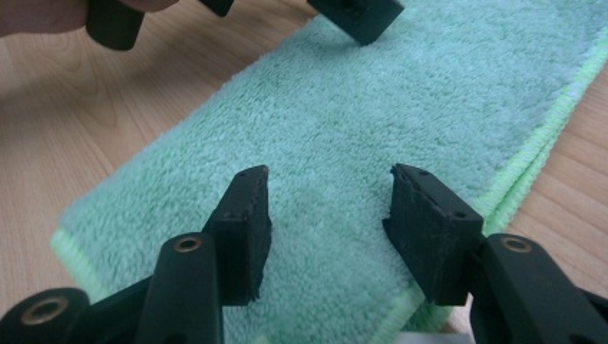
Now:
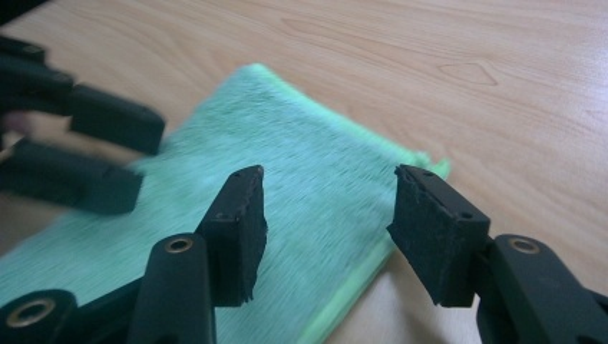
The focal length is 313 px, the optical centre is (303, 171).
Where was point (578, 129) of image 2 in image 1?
out of view
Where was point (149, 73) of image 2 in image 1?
out of view
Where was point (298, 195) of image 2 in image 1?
[568, 30]
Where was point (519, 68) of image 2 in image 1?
out of view
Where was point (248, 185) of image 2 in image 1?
on the gripper
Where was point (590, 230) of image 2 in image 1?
out of view
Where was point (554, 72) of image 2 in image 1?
out of view
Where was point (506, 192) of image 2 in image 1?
out of view
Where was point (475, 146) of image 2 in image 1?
out of view
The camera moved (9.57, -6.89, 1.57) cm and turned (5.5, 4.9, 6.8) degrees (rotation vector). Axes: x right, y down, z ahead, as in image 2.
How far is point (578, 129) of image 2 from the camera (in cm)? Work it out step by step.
Same point in image 1: out of view, so can't triangulate
Depth ≈ 13.2 cm
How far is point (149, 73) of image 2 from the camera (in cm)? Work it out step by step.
Same point in image 1: out of view, so can't triangulate
Depth ≈ 22.9 cm
